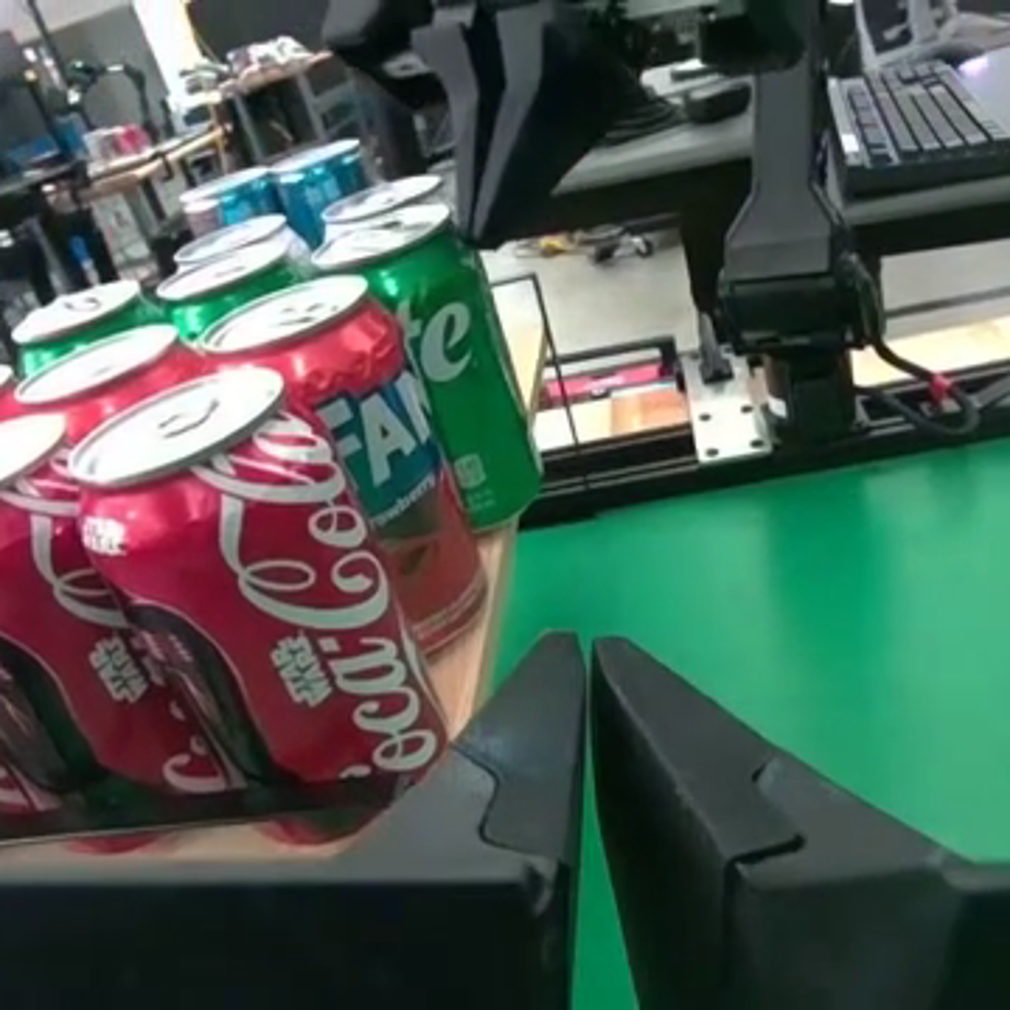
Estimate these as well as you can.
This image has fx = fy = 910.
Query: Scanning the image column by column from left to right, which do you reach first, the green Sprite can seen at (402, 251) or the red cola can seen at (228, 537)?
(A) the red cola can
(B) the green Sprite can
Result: (A)
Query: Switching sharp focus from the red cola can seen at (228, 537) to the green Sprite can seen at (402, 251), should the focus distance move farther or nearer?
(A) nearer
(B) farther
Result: (B)
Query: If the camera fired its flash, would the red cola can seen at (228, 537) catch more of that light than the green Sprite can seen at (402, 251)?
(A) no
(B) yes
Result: (B)
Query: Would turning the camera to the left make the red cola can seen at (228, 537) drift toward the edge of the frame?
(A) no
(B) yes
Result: (A)
